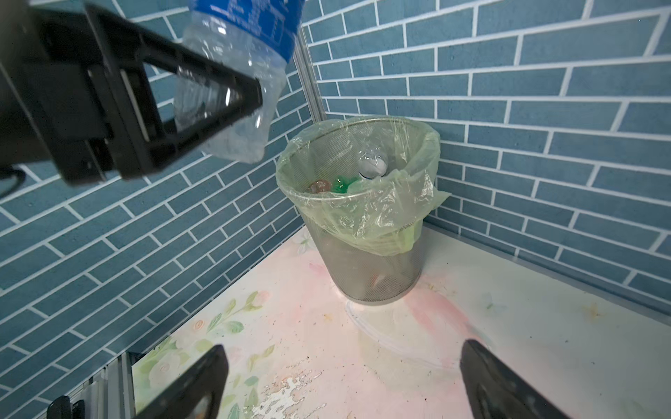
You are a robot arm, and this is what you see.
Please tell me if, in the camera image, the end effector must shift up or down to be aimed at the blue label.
up
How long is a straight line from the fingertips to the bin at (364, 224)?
approximately 21.8 cm
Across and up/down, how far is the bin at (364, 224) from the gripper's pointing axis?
right: 3.4 cm; down: 5.6 cm
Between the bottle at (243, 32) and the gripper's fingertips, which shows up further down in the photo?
the gripper's fingertips
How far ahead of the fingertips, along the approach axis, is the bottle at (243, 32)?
approximately 11.2 cm
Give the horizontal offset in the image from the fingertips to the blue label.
left: 4.3 cm
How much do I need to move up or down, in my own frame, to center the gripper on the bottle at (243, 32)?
up: 11.8 cm
